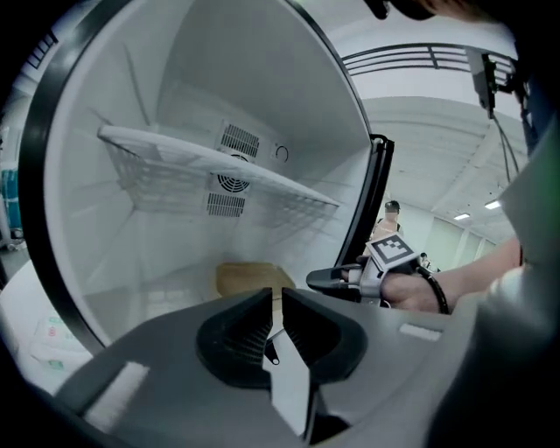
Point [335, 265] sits twelve inches from the camera.
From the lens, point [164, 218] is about eight inches away.
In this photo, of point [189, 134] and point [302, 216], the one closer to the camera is point [189, 134].
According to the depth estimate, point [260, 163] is twelve inches from the camera.
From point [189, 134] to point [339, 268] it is fourteen inches.
